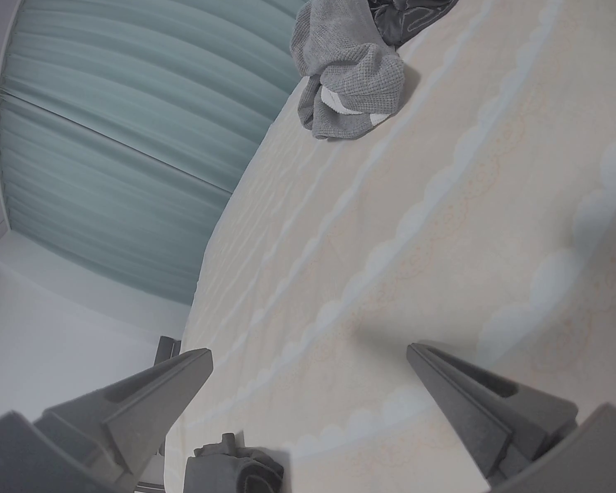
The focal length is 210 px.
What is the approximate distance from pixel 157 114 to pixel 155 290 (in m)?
1.831

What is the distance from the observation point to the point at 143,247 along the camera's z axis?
166.2cm

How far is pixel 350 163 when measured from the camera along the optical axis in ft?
0.664

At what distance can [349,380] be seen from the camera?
116 mm

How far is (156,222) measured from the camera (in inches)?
60.12

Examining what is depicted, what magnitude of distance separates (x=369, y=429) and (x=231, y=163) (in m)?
1.511

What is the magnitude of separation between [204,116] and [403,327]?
1474mm

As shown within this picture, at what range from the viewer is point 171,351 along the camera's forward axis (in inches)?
73.68

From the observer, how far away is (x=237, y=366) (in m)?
0.256

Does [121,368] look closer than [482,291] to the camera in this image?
No

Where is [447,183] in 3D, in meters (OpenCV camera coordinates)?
(0.079, -0.036, 0.107)

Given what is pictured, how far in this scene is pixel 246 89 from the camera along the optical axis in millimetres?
1054

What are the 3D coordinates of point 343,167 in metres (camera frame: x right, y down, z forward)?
(0.037, -0.081, 0.210)

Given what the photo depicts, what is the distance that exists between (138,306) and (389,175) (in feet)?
8.765

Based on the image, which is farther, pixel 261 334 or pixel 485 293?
pixel 261 334

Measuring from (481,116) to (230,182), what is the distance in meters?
1.528

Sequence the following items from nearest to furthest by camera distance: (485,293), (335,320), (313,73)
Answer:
1. (485,293)
2. (335,320)
3. (313,73)

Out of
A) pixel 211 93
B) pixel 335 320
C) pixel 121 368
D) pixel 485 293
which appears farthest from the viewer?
pixel 121 368

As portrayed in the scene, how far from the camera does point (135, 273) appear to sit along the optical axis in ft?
6.073

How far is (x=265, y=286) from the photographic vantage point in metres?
0.270

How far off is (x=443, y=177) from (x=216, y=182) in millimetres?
1541

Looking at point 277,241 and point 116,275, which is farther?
point 116,275

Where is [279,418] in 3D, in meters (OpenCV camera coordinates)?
(-0.024, 0.144, 0.151)
